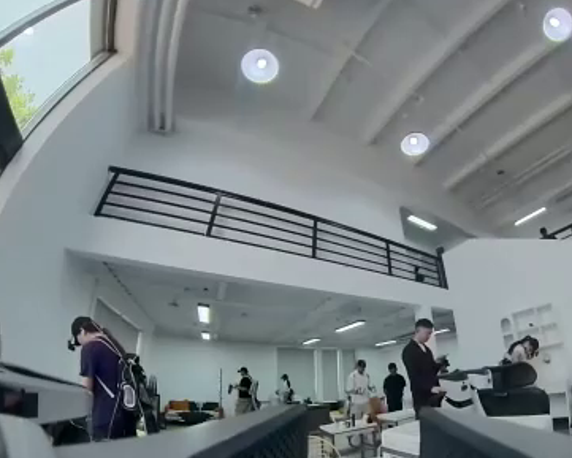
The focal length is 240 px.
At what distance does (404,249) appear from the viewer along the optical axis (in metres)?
4.604

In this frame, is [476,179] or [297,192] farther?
[476,179]

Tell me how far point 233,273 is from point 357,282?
1891mm

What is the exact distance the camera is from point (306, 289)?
11.102 ft

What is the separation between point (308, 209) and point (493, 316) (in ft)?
13.014

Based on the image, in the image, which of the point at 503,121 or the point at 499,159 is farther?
the point at 499,159

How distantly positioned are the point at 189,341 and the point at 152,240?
5585 millimetres

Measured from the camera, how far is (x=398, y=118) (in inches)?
201.23

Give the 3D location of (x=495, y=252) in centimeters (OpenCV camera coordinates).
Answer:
(387.7, 25.2, 337.6)

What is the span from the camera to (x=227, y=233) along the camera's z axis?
3.727m

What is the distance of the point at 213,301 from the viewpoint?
4.261 m

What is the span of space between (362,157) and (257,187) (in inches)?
106.35

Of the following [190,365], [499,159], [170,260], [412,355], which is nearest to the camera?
[412,355]

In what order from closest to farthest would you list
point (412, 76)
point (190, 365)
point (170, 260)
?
point (170, 260), point (412, 76), point (190, 365)

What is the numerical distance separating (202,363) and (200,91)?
730.4 cm

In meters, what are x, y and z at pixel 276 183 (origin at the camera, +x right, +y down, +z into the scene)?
(-0.180, -0.823, 4.490)

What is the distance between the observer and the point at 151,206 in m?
3.582

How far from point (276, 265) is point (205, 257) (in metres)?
0.948

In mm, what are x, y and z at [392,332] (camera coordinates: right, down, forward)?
(3204, 3159, 6384)

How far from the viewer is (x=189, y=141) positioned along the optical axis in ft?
14.147

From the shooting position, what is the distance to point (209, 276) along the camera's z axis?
10.424 feet

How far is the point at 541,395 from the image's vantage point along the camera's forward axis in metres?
0.537

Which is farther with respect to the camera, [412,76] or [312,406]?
[312,406]
